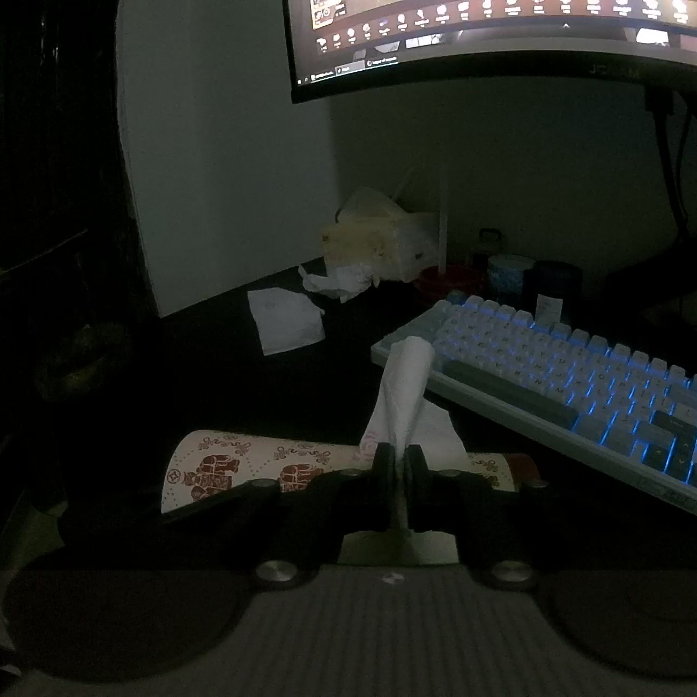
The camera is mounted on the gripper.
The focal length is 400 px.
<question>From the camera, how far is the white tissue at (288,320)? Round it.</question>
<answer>43 centimeters</answer>
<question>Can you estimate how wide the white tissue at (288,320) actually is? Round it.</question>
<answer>7 centimeters</answer>
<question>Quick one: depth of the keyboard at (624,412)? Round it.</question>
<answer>27 centimeters</answer>
